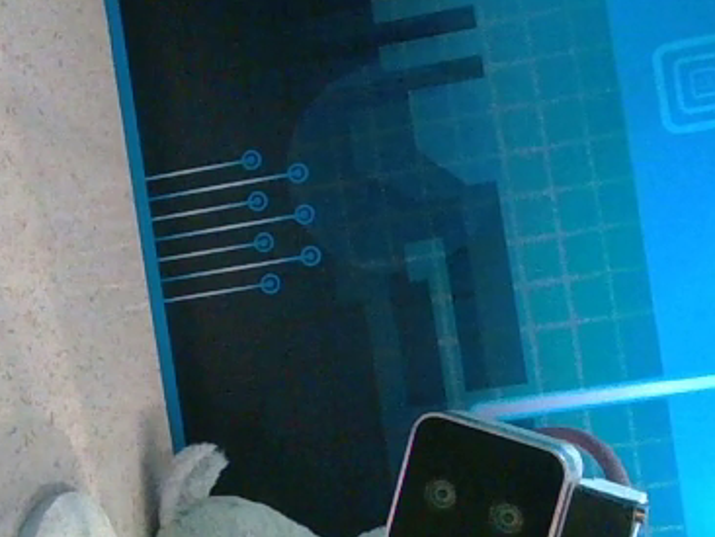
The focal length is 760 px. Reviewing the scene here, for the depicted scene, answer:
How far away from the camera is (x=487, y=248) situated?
665 millimetres

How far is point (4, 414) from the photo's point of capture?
35.0 cm

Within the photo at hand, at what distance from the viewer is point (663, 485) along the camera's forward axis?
64.5 centimetres

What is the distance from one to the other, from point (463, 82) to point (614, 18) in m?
0.13

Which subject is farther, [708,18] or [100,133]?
[708,18]

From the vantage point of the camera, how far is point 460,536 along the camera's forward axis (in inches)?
7.59

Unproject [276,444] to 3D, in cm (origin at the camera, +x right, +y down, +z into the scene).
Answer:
(-7.2, 15.6, 66.2)

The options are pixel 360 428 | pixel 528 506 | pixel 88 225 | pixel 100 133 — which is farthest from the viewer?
pixel 360 428

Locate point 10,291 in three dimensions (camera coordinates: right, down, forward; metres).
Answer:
(-0.179, 0.012, 0.380)

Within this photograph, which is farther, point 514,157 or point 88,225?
point 514,157

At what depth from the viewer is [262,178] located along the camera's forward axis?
678mm

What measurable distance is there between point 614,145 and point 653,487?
29.0 centimetres

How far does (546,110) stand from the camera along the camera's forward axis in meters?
0.67

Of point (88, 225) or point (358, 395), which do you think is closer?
point (88, 225)

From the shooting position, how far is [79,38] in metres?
0.55

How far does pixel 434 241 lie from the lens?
2.190 ft

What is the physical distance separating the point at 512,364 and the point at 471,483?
1.561 feet

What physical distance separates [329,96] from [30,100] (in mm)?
293

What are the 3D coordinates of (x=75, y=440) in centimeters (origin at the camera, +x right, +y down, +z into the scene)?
(-16.2, 9.9, 42.0)

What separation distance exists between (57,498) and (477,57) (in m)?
0.50

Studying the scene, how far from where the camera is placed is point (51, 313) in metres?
0.42

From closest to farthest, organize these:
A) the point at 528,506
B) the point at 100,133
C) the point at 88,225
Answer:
the point at 528,506 → the point at 88,225 → the point at 100,133

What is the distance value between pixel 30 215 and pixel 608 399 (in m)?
0.48
